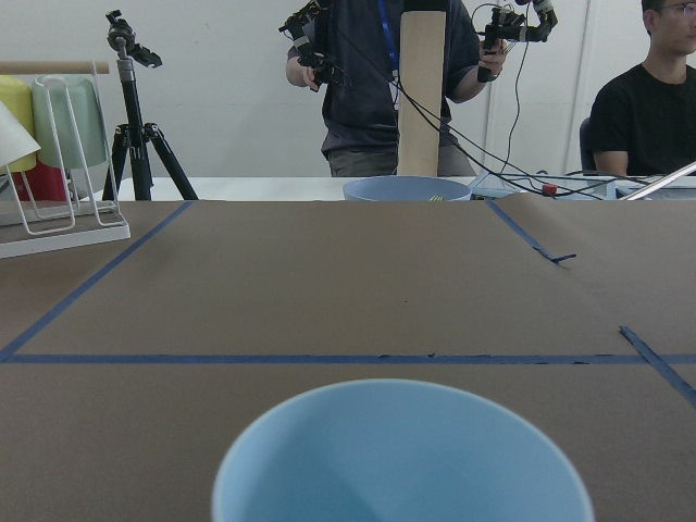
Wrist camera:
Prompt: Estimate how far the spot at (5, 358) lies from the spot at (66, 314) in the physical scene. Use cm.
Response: ~6.1 cm.

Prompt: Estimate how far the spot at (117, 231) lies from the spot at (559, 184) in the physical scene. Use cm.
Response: ~92.1 cm.

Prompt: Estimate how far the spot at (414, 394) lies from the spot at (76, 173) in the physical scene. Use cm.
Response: ~54.8 cm.

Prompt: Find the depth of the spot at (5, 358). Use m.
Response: ~0.312 m.

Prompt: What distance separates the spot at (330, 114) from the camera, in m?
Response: ~1.645 m.

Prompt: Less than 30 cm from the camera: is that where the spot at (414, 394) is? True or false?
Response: True.

